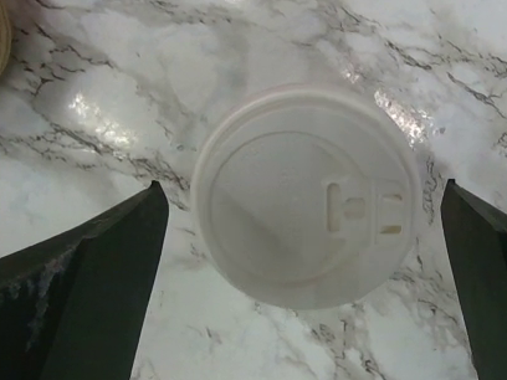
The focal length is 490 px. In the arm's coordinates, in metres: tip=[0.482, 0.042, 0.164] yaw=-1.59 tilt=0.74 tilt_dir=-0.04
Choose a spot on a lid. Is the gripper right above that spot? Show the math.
Lid: pixel (307, 199)
Going straight down, the gripper lands at: (304, 177)
Gap right in the picture ≈ 0.001 m
Gap up in the picture ≈ -0.008 m
Picture right, in the arm's axes = (cos(yaw), sin(yaw)) = (cos(-1.59), sin(-1.59)) = (-0.019, -1.000)
Picture up, in the arm's axes = (-sin(yaw), cos(yaw)) = (1.000, -0.019)
Move = gap right × picture right + gap up × picture up = 0.001 × (-0.019, -1.000) + (-0.008) × (1.000, -0.019) = (-0.008, -0.001) m
New position = tip + move = (0.482, 0.042) + (-0.008, -0.001) = (0.474, 0.041) m
Length of the move = √((-0.008)² + (-0.001)²) = 0.008 m
Lined up (within 0.02 m)? 0.008 < 0.02, so yes
